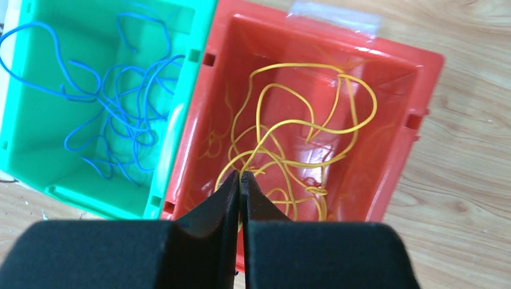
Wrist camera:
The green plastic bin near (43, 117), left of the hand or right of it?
left

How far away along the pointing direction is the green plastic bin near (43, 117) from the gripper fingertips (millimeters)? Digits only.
50

